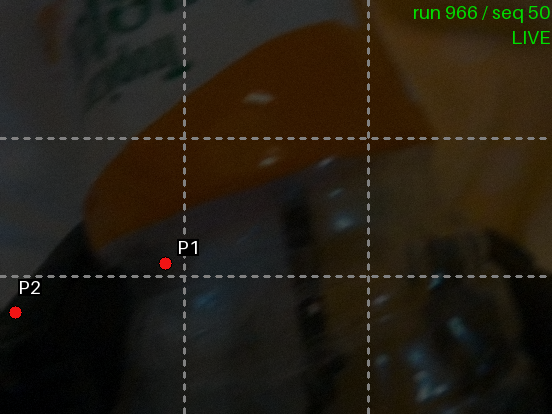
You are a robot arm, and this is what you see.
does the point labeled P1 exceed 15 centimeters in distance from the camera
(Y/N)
N
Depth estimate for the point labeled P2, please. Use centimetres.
I'd estimate 6.5 centimeters.
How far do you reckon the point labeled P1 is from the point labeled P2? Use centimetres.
Roughly 2.2 centimeters in a straight line.
